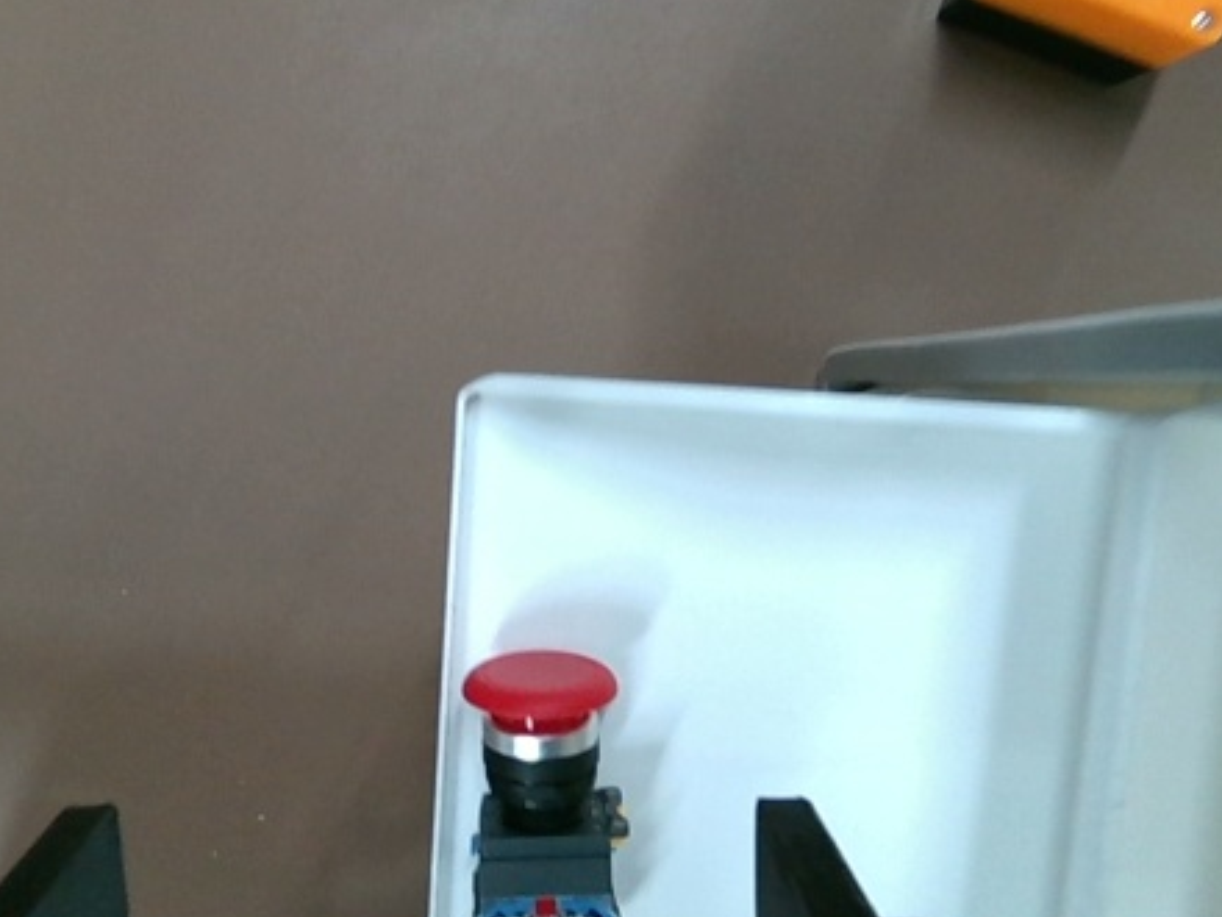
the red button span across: 1.4 inches
